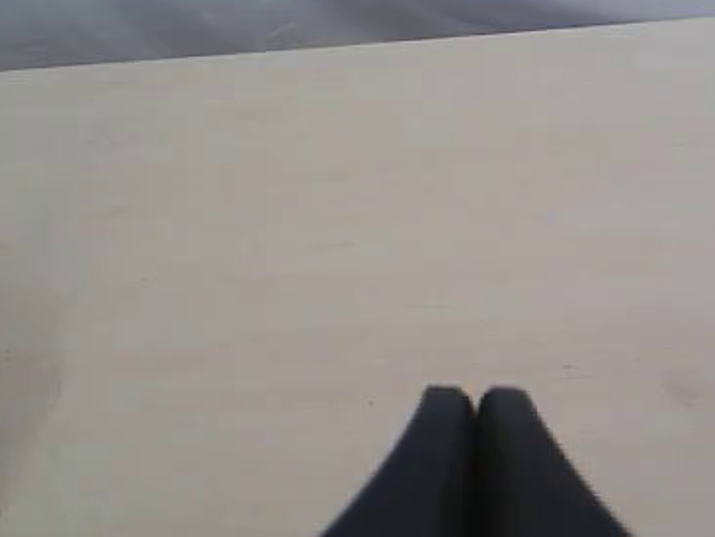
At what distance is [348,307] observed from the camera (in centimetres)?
43.2

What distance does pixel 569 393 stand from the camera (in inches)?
14.57

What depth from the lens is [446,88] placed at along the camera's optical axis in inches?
23.36

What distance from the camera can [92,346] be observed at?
0.435 meters

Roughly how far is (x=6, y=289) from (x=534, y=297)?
0.250 meters

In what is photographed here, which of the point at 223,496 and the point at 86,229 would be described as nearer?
the point at 223,496

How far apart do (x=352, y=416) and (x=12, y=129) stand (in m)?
0.351

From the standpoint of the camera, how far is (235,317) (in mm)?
437

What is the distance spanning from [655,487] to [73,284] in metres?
0.286

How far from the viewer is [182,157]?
564mm

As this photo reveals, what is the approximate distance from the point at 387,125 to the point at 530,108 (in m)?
0.085

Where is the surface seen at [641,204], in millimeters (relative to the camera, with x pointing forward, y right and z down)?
(465, 140, -32)

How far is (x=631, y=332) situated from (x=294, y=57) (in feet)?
1.152

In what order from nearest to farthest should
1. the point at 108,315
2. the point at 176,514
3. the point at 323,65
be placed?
1. the point at 176,514
2. the point at 108,315
3. the point at 323,65

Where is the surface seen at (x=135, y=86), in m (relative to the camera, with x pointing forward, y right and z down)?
(0.648, -0.145, -0.120)

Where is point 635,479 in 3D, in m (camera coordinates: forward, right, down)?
(0.332, 0.097, 0.073)

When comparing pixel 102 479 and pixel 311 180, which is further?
pixel 311 180

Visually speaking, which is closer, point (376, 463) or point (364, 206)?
point (376, 463)

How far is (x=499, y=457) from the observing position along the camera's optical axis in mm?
99

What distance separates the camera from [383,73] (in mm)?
622

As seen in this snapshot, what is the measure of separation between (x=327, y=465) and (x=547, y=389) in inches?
3.53

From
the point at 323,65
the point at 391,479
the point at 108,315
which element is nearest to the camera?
the point at 391,479

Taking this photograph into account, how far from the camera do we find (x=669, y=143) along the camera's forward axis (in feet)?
1.666
